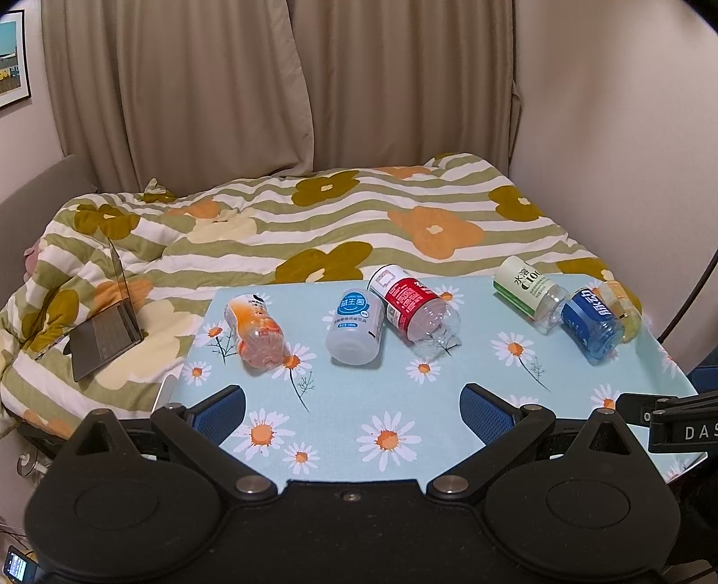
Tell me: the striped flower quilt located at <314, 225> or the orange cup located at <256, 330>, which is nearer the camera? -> orange cup
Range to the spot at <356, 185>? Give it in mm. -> 1113
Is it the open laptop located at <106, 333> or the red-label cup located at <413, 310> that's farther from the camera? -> open laptop
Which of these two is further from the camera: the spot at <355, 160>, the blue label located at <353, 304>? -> spot at <355, 160>
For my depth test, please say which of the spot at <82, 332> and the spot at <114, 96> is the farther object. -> spot at <114, 96>
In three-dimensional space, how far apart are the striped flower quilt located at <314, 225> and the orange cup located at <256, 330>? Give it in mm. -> 710
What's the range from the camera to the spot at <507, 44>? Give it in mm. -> 997
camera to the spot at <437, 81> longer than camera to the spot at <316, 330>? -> Yes.
